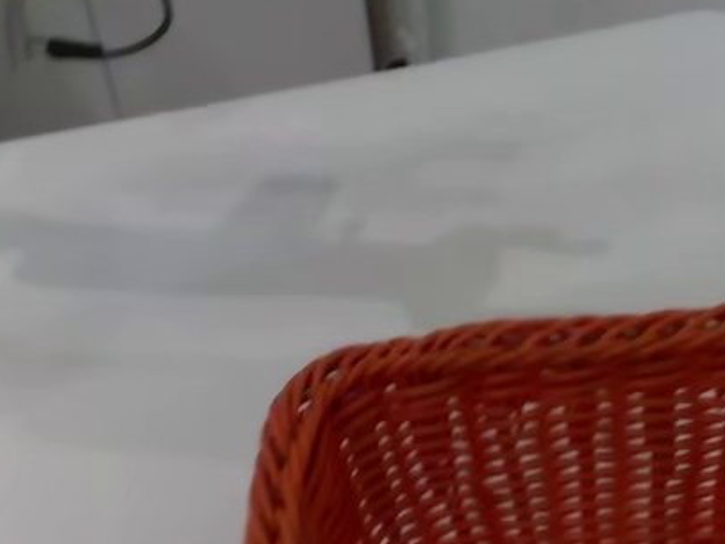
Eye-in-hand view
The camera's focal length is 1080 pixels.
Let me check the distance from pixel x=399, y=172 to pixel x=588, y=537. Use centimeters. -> roughly 37.4 cm
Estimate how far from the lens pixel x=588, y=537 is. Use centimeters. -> roughly 37.7 cm
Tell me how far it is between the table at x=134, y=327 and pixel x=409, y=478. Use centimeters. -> roughly 28.6 cm
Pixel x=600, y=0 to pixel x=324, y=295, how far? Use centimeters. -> roughly 53.6 cm
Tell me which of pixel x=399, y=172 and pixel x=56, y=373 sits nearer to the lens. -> pixel x=56, y=373
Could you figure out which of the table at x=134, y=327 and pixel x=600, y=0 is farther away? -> pixel x=600, y=0
